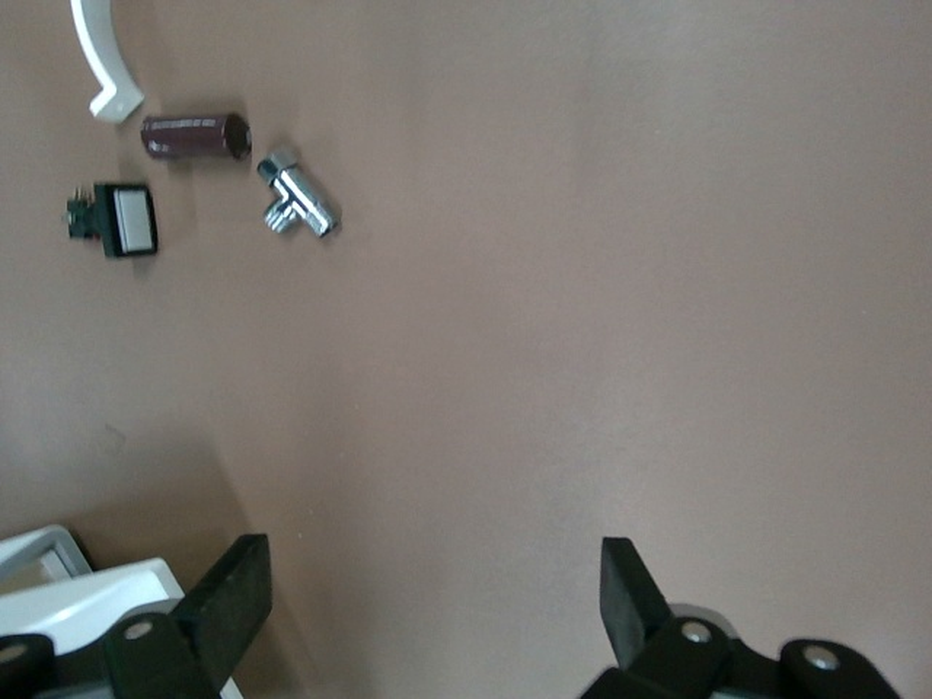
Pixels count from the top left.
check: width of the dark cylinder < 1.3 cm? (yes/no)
No

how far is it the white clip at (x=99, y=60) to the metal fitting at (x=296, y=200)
Around 15.1 cm.

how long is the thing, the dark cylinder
close to 6.6 cm

